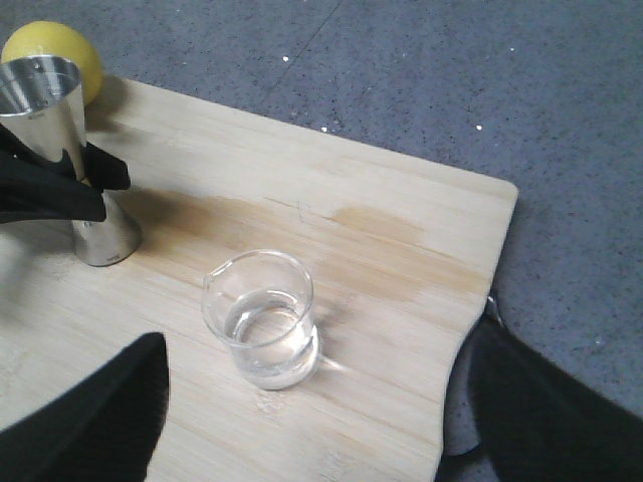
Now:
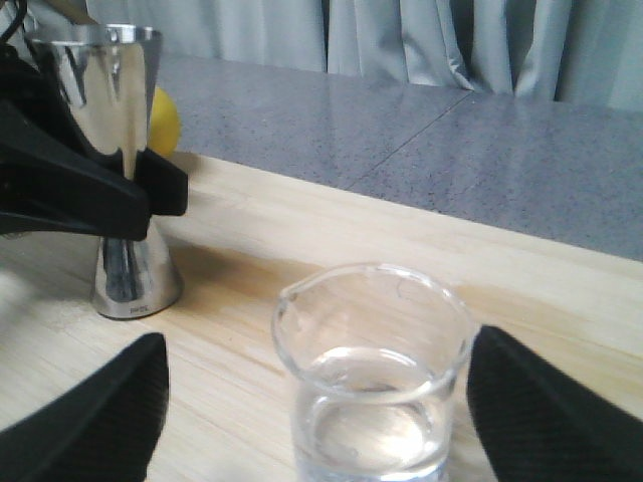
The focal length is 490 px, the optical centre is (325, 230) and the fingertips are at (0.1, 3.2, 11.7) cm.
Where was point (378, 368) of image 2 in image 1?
[267, 298]
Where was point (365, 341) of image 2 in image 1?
[257, 287]
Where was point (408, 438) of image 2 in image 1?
[295, 335]
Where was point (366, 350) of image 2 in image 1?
[258, 292]
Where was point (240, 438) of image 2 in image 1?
[199, 341]
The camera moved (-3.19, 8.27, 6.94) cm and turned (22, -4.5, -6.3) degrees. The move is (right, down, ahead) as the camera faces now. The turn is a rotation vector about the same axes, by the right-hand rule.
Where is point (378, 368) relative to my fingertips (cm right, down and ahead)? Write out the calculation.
Same point in image 1: (267, 298)
Lens distortion: small
With the camera's turn undone = (267, 298) rotated by (-22, 4.5, 6.3) degrees = (281, 504)
Shift in y = 504 - 368 = 136 px
Pixels from centre = 504 - 230 = 274 px
Depth = (focal length · move down - pixels from centre · move ahead) / shift = (490 · 8.27 - 274 · 6.94) / 136 = (4052.3 - 1901.56) / 136 = 2150.74 / 136 = 15.8 cm
Right of the camera = (x - centre x) · depth / focal length = (378 - 325) · 15.8 / 490 = 1.7 cm
Down from the camera = (y - centre y) · depth / focal length = (368 - 230) · 15.8 / 490 = 4.4 cm
Offset = (right, down, depth) - fingertips = (1.7, 4.4, 15.8) - (0.1, 3.2, 11.7) = (1.6, 1.2, 4.1) cm
Between the fingers? no
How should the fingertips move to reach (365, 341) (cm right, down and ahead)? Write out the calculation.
Same point in image 1: (257, 287)
Lens distortion: small
With the camera's turn undone = (257, 287) rotated by (-22, 4.5, 6.3) degrees = (272, 489)
Shift in y = 489 - 341 = 148 px
Pixels from centre = 489 - 230 = 259 px
Depth = (focal length · move down - pixels from centre · move ahead) / shift = (490 · 8.27 - 259 · 6.94) / 148 = (4052.3 - 1797.46) / 148 = 2254.84 / 148 = 15.2 cm
Right of the camera = (x - centre x) · depth / focal length = (365 - 325) · 15.2 / 490 = 1.2 cm
Down from the camera = (y - centre y) · depth / focal length = (341 - 230) · 15.2 / 490 = 3.4 cm
Offset = (right, down, depth) - fingertips = (1.2, 3.4, 15.2) - (0.1, 3.2, 11.7) = (1.1, 0.2, 3.5) cm
Between the fingers? no
